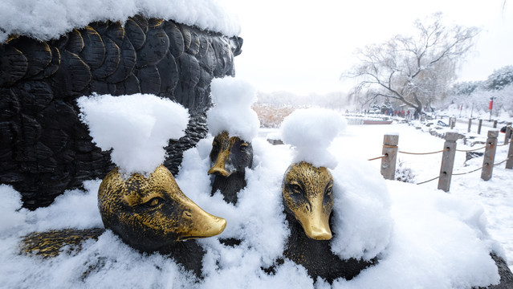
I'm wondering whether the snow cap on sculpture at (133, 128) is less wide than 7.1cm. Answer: No.
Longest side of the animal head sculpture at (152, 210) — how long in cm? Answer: Approximately 16.7cm.
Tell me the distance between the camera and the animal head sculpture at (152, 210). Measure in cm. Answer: Approximately 38.7cm.
